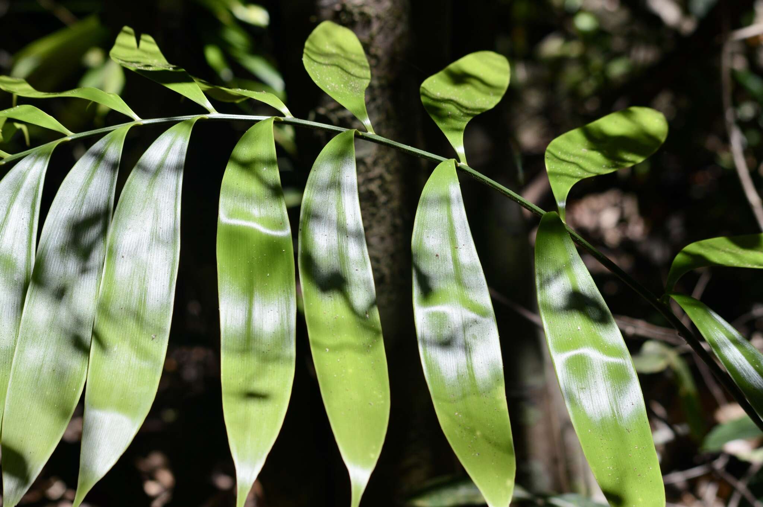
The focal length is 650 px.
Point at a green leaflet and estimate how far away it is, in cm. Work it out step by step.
Pixel: (254, 301)
Edge pixels: (242, 505), (257, 124)
Size in the image = √((257 − 242)² + (505 − 124)²) = 381 px
Physical size ≈ 14.5 cm
Depth = focal length × physical size / size in the image = 650 × 14.5 / 381 = 24.7 cm
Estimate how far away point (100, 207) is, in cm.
27.1
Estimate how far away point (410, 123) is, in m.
0.359
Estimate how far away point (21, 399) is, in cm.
24.1
